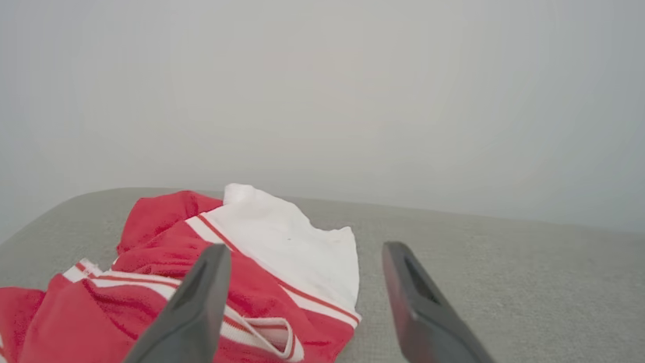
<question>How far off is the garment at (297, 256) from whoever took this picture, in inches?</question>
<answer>12.3 in</answer>
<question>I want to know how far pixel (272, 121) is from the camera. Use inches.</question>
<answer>21.5 in</answer>
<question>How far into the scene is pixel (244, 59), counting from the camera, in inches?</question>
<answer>20.1 in</answer>
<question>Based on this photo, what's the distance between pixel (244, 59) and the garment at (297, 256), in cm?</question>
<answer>31.0 cm</answer>
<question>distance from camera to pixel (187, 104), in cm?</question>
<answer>53.8 cm</answer>
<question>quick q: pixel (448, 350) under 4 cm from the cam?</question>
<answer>no</answer>
